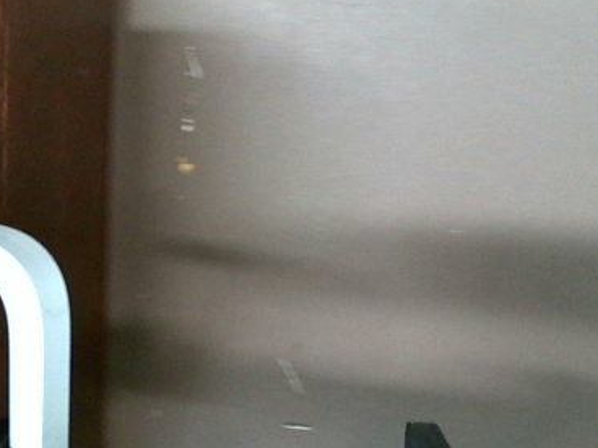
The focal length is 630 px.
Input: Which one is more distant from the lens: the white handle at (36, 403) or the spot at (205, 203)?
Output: The spot at (205, 203).
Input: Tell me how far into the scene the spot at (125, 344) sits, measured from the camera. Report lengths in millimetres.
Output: 294 mm.
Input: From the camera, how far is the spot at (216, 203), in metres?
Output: 0.273 m.
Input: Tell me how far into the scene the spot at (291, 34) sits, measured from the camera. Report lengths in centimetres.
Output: 25.4 cm.
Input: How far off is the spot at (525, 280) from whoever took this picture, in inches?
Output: 10.1 in.
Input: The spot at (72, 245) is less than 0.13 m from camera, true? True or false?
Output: False.
